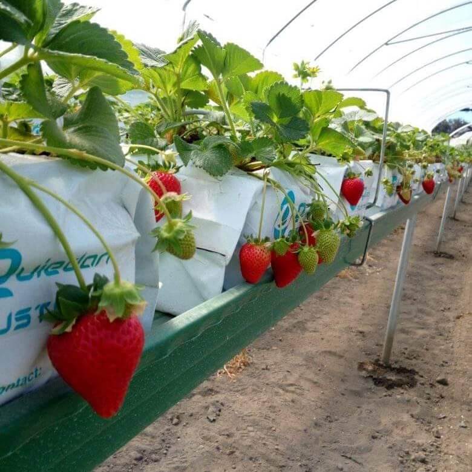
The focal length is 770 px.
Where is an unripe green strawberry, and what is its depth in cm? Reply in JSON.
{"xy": [328, 244], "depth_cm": 80.7}
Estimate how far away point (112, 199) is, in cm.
61.4
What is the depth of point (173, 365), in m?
0.670
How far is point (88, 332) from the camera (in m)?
0.560
